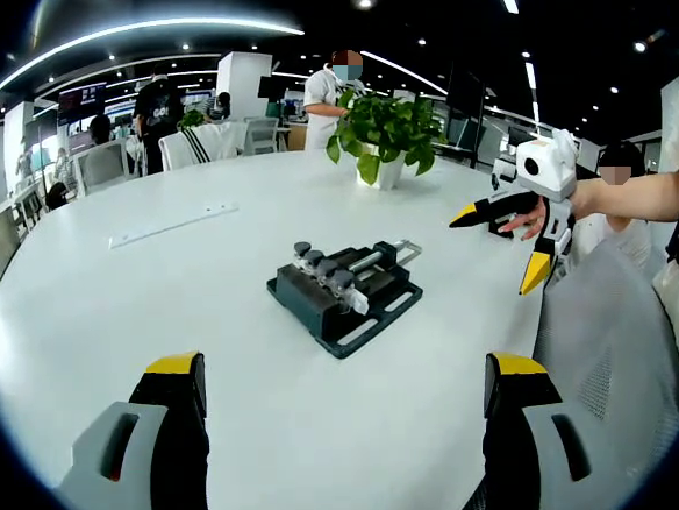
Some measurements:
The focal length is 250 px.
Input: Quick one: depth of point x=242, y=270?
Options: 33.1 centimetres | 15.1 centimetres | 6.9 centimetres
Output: 33.1 centimetres
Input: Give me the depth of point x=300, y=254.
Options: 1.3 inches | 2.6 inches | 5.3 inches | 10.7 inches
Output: 10.7 inches
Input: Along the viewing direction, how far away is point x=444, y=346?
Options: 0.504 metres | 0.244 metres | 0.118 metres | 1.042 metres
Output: 0.244 metres
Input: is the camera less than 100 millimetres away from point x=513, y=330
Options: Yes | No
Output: No
